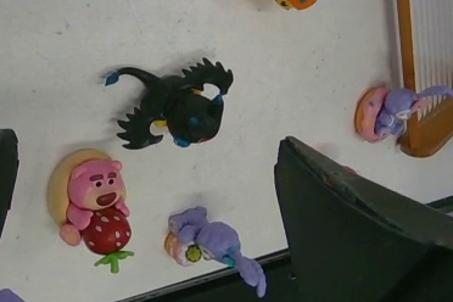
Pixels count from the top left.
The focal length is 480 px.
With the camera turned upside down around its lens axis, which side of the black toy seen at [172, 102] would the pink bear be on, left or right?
right
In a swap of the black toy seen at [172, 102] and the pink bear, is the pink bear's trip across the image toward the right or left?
right
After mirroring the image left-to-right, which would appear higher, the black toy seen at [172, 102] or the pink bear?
the black toy
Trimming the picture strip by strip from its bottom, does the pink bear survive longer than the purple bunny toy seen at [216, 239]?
yes
